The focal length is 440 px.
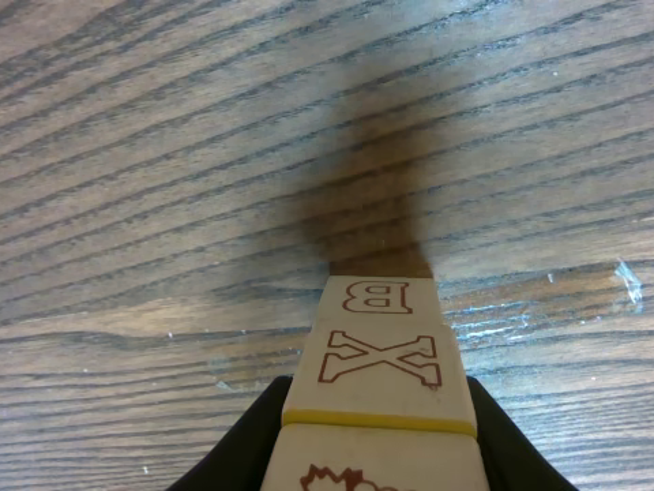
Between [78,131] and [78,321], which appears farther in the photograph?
[78,321]

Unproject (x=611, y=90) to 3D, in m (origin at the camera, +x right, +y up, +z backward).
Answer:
(0.070, 0.038, -0.103)

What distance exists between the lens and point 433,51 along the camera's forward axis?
0.107 m

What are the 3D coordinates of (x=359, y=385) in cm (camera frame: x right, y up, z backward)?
(0.6, -2.5, -8.0)

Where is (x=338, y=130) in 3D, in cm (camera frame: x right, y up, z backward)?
(0.3, 3.0, -11.7)

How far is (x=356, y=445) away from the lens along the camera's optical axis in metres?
0.069

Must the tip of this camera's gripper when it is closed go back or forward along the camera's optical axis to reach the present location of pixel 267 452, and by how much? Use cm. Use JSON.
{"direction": "back", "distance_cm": 2.7}

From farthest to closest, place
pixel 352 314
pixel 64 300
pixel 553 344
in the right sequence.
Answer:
1. pixel 64 300
2. pixel 553 344
3. pixel 352 314

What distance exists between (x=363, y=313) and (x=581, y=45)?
0.083 m

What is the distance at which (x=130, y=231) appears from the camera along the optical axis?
135mm

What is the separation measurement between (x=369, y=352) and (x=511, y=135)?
6.6 centimetres

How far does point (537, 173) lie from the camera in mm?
112

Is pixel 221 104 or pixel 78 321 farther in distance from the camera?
pixel 78 321

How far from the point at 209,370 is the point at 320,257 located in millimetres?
55

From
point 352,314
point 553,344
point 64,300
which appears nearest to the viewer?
point 352,314

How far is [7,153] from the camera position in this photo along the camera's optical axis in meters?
0.133

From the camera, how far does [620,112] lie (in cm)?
10.4

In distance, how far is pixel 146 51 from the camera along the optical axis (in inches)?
4.65

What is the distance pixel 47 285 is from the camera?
0.146 m

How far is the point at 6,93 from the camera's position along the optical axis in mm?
128

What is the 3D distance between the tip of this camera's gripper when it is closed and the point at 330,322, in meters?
0.019

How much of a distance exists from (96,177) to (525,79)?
0.120m

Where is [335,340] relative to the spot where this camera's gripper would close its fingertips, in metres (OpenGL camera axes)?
(-0.005, 0.014, 0.000)

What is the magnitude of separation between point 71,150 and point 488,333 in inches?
5.15

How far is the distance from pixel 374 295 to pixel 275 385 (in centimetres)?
3.8

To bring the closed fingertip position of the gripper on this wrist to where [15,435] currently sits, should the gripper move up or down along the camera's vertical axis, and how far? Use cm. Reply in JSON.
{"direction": "down", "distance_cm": 3.5}

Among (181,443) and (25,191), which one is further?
(181,443)
